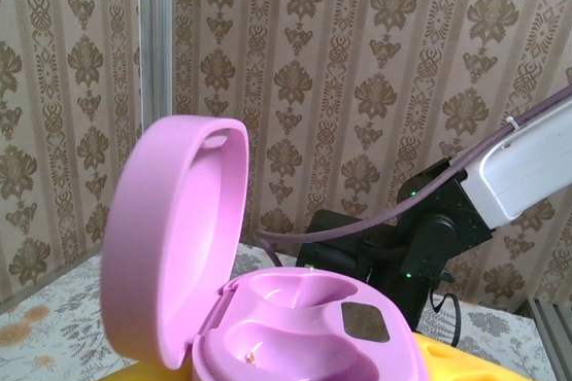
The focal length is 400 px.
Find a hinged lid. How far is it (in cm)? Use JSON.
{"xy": [159, 269], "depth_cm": 4.8}
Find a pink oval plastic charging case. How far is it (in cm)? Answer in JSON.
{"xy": [308, 364], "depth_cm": 6.9}
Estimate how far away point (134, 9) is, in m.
0.67
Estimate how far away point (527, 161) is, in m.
0.29
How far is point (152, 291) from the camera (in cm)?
4.9
